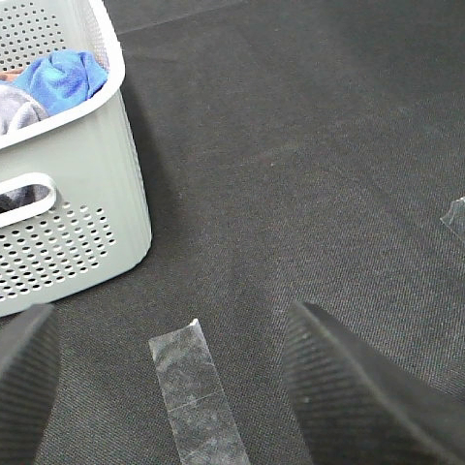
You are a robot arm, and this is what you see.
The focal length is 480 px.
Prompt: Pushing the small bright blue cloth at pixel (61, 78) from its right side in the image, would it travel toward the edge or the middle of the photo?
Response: The edge.

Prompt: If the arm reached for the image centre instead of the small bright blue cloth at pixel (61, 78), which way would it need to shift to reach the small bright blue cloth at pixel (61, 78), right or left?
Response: Left.

